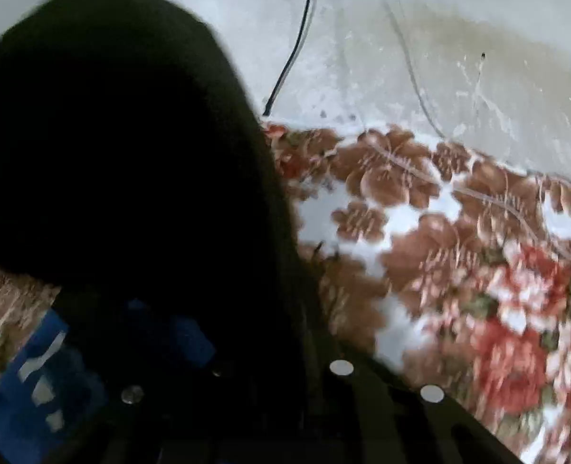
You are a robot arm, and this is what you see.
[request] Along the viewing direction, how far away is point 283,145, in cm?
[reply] 57.5 cm
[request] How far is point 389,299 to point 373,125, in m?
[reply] 0.361 m
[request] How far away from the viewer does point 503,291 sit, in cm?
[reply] 31.7 cm
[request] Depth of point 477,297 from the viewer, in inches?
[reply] 12.7 in
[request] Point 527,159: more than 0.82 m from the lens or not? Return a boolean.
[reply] false
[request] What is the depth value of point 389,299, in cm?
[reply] 34.6 cm
